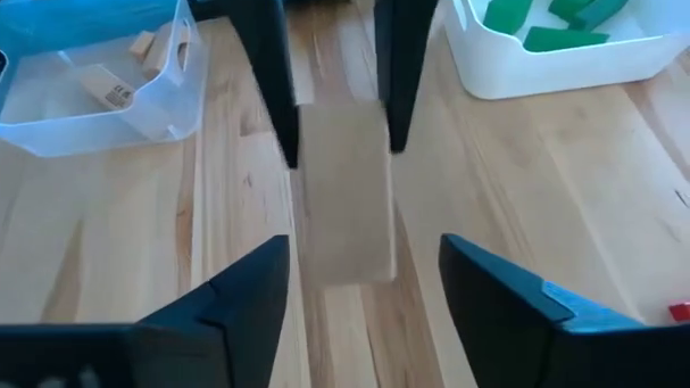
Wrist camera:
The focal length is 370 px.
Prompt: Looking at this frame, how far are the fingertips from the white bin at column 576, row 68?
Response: 303 mm

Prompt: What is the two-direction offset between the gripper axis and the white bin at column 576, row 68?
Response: 194 mm right and 40 mm up

